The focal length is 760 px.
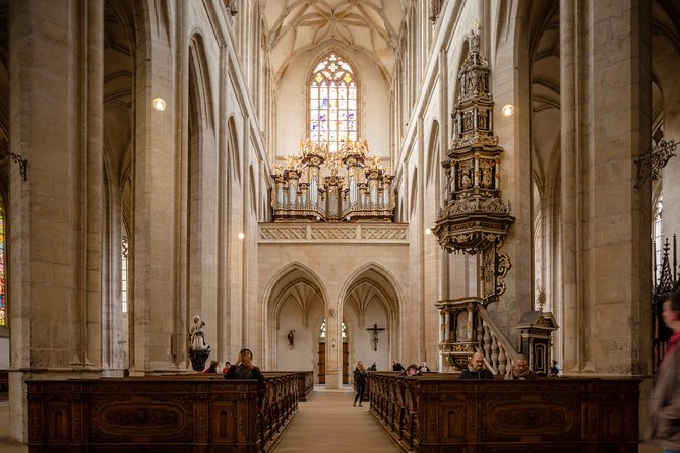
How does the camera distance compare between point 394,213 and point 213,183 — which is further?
point 394,213

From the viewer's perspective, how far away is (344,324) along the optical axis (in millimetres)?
41906

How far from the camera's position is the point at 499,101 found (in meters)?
16.1

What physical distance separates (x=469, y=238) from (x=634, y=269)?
16.3 ft

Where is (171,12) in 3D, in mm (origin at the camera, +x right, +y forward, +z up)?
(-3605, 16188, 4571)

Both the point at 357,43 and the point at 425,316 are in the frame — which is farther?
the point at 357,43

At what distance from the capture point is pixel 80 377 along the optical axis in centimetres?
1085

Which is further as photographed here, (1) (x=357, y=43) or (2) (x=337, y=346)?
(1) (x=357, y=43)

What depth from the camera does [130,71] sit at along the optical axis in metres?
22.3

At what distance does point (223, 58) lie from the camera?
72.6 ft

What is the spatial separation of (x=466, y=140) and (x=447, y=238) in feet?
7.09

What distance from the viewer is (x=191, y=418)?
30.6 ft

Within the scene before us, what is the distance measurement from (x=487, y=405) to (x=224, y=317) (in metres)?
14.6

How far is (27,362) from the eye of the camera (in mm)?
10320

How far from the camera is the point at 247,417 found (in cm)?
938

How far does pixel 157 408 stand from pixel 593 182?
6987 millimetres

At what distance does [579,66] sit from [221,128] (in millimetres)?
12380

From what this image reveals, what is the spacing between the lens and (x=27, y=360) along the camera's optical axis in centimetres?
1033

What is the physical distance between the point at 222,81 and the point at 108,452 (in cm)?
1447

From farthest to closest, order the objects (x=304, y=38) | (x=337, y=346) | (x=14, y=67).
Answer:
(x=304, y=38) → (x=337, y=346) → (x=14, y=67)

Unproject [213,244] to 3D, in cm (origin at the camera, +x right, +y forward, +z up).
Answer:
(-347, 2088, -49)

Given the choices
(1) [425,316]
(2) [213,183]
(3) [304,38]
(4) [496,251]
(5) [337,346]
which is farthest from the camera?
(3) [304,38]

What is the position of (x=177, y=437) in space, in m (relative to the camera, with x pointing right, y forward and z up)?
(-1.99, 9.27, -2.58)
